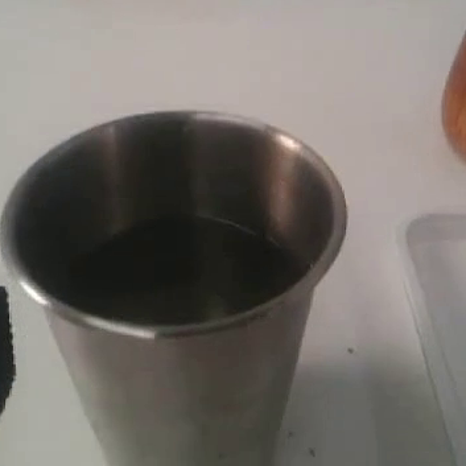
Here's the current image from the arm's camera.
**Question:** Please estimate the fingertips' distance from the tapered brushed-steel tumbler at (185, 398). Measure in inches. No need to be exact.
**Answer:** It's 2in.

